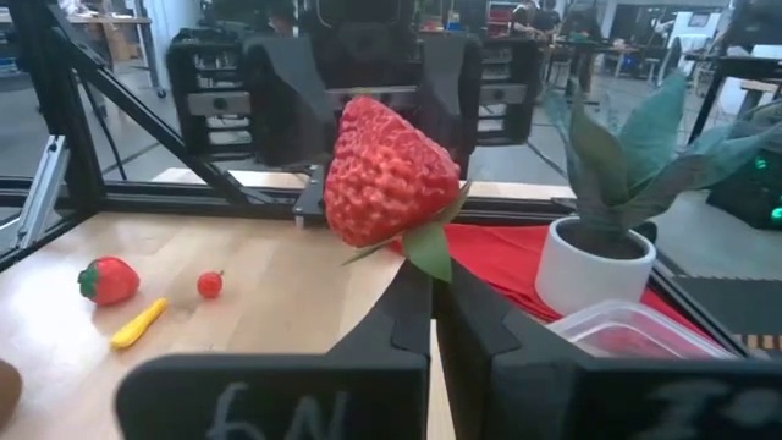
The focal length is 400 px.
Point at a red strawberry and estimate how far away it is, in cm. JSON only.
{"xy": [392, 179], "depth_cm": 8.4}
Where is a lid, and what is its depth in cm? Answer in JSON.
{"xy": [617, 329], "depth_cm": 31.2}
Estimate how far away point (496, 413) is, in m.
0.058
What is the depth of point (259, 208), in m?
0.558
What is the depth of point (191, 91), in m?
0.187
